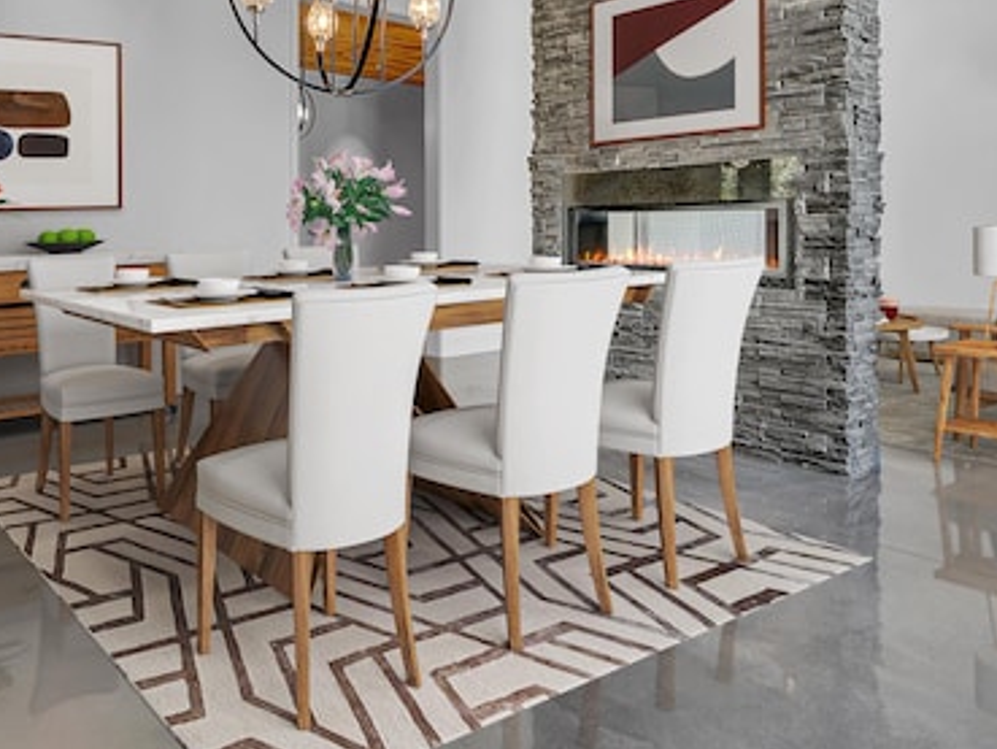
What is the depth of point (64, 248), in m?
4.67
